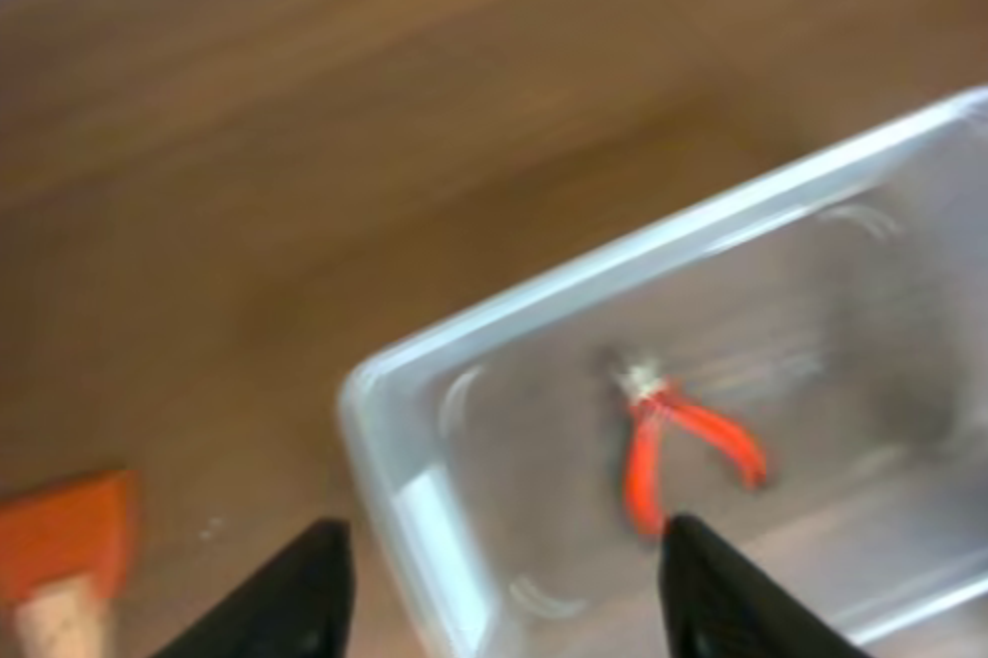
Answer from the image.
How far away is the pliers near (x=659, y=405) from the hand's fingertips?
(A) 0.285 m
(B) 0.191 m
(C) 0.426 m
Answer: A
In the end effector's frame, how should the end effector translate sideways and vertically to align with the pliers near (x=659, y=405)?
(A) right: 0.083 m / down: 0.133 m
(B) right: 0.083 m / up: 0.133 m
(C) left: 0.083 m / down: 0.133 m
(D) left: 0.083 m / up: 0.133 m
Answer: A
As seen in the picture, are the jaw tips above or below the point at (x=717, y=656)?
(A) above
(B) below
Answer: A
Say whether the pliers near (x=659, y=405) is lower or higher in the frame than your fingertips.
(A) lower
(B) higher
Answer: B
